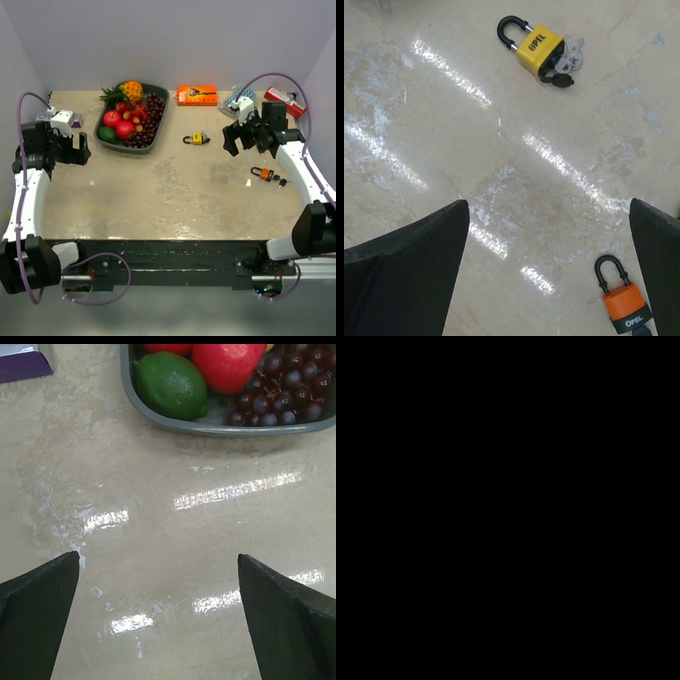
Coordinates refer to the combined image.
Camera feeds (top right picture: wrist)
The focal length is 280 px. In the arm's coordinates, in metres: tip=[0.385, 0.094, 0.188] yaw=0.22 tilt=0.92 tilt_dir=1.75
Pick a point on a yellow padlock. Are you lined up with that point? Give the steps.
Yellow padlock: pixel (535, 47)
Going straight down, the gripper lands at: (542, 193)
Error right in the picture ≈ -0.009 m
Error up in the picture ≈ 0.159 m
Picture right, in the arm's axes = (cos(yaw), sin(yaw)) = (cos(0.22), sin(0.22)) = (0.976, 0.218)
Picture up, in the arm's axes = (-sin(yaw), cos(yaw)) = (-0.218, 0.976)
Move = error right × picture right + error up × picture up = -0.009 × (0.976, 0.218) + 0.159 × (-0.218, 0.976) = (-0.043, 0.153) m
Target = tip + move = (0.385, 0.094) + (-0.043, 0.153) = (0.342, 0.247) m
Length of the move = √((-0.043)² + 0.153²) = 0.159 m
Lined up (within 0.02 m)? 0.159 ≥ 0.02, so no
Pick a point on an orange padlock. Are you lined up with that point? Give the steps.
Orange padlock: pixel (626, 303)
Going straight down, the gripper lands at: (542, 193)
Error right in the picture ≈ 0.094 m
Error up in the picture ≈ -0.124 m
Picture right, in the arm's axes = (cos(yaw), sin(yaw)) = (cos(0.22), sin(0.22)) = (0.976, 0.218)
Picture up, in the arm's axes = (-sin(yaw), cos(yaw)) = (-0.218, 0.976)
Move = error right × picture right + error up × picture up = 0.094 × (0.976, 0.218) + (-0.124) × (-0.218, 0.976) = (0.119, -0.101) m
Target = tip + move = (0.385, 0.094) + (0.119, -0.101) = (0.504, -0.007) m
Length of the move = √(0.119² + (-0.101)²) = 0.156 m
Lined up (within 0.02 m)? 0.156 ≥ 0.02, so no
